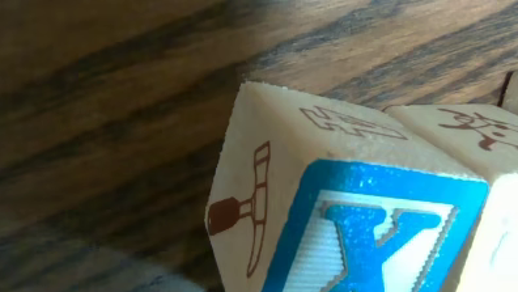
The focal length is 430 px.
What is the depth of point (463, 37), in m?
0.084
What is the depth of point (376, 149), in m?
0.054
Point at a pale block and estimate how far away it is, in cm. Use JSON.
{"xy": [344, 208], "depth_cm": 5.2}
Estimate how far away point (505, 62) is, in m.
0.090
